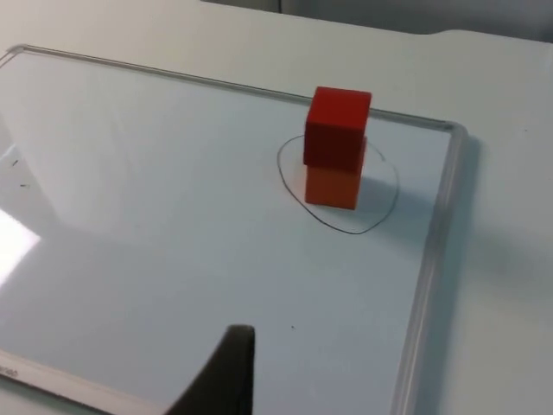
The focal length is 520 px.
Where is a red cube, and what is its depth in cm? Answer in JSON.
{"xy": [339, 111], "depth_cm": 43.2}
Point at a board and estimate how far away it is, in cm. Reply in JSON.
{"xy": [154, 220], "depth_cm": 49.5}
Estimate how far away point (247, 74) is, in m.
0.660
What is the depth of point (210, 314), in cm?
42.9
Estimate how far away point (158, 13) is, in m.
0.772
